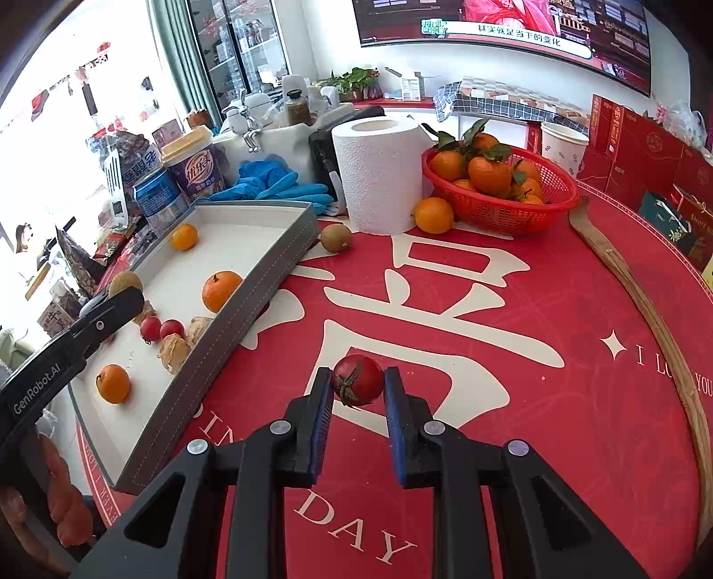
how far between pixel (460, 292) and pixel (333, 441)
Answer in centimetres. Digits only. 13.7
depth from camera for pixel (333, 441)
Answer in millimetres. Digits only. 143
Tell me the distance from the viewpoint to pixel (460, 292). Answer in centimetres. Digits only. 19.6
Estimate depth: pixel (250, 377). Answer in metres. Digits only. 0.177
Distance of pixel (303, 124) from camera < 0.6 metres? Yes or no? yes
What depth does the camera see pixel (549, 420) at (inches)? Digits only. 4.9
